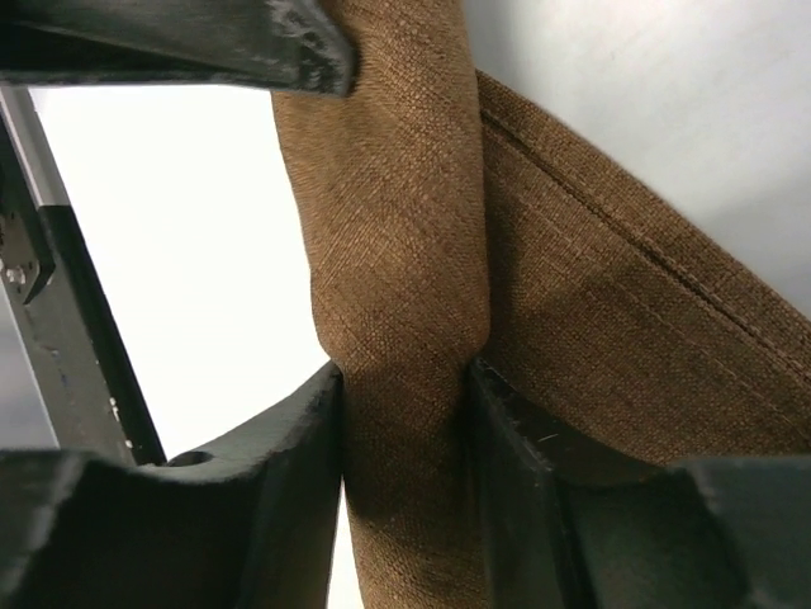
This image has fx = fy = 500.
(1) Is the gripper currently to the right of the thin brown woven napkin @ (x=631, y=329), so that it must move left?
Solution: No.
